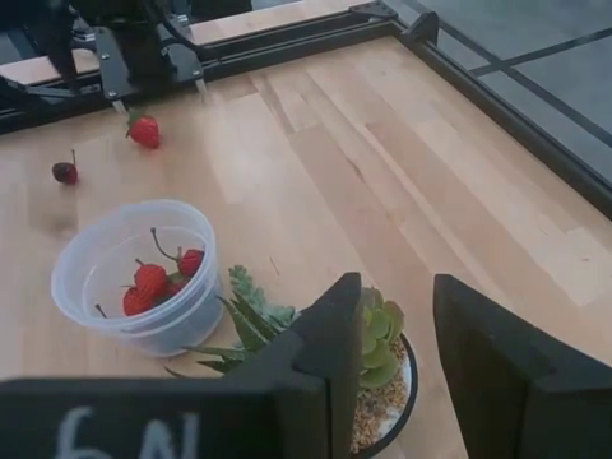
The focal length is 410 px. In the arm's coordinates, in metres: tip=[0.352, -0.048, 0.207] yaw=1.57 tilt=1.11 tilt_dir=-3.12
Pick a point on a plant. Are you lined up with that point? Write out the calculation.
Plant: at (383, 316)
Going straight down, the gripper lands: below the picture
Error right in the picture ≈ -0.005 m
Error up in the picture ≈ 0.075 m
Picture right, in the arm's axes = (cos(yaw), sin(yaw)) = (cos(1.57), sin(1.57)) = (0.001, 1.000)
Picture up, in the arm's axes = (-sin(yaw), cos(yaw)) = (-1.000, 0.001)
Move = error right * picture right + error up * picture up = -0.005 * (0.001, 1.000) + 0.075 * (-1.000, 0.001) = (-0.075, -0.005) m
Target = tip + move = (0.352, -0.048) + (-0.075, -0.005) = (0.277, -0.053) m
Distance to move = sqrt((-0.075)^2 + (-0.005)^2) = 0.075 m
Lined up (within 0.02 m)? 0.075 >= 0.02, so no
